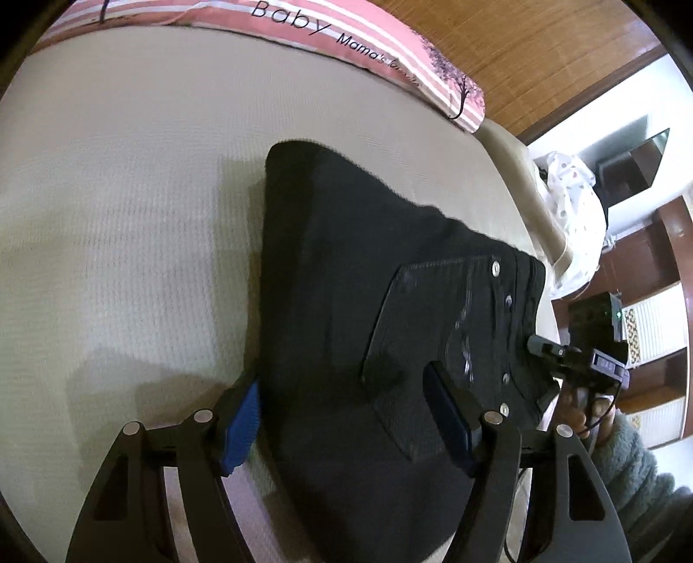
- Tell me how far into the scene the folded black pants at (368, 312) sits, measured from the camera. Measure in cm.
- 12.2 centimeters
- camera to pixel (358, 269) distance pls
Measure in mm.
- 123 millimeters
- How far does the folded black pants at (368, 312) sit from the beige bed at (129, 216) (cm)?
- 13.4 centimeters
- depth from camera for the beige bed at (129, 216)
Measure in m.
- 0.100 meters
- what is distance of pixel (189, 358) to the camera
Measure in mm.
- 105 millimeters
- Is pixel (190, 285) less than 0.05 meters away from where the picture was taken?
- no
